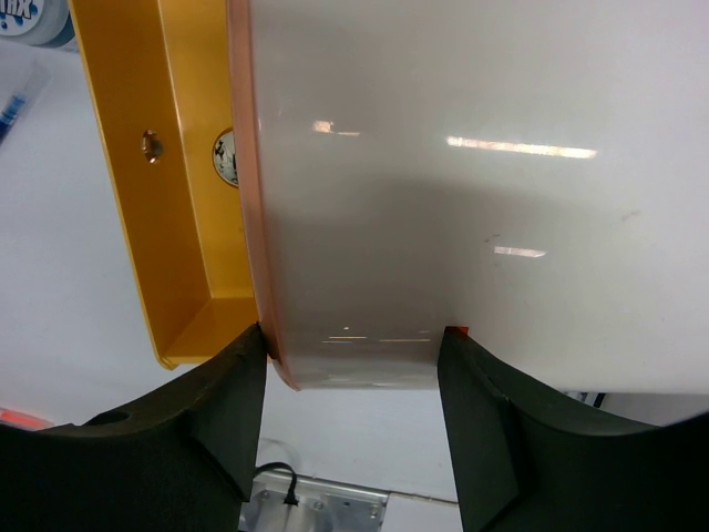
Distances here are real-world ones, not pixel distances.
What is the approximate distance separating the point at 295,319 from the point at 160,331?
13.2 centimetres

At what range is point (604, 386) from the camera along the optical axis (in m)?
0.145

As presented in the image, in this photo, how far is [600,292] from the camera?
0.125 meters

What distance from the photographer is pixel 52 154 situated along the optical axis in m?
0.368

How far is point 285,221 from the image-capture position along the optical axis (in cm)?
11.3

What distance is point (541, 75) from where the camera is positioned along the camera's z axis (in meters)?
0.101

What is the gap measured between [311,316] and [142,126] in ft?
0.504

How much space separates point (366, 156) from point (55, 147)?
14.78 inches

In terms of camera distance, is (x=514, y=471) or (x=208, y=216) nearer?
(x=514, y=471)

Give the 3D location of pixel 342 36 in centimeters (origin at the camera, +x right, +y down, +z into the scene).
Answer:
(-0.4, -5.3, 9.7)

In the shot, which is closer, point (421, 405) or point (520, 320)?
point (520, 320)

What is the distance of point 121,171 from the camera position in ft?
0.651

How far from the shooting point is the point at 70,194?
37.9cm

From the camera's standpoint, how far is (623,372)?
14.2 centimetres

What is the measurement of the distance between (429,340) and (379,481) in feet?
1.310

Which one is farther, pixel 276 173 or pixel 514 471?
pixel 276 173

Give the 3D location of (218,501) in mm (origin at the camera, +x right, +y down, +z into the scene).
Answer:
(-30, 47, 89)

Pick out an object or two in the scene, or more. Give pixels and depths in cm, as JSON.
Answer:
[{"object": "drum", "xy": [465, 188], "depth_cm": 11.1}, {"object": "drawer", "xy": [166, 188], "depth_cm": 23.6}]
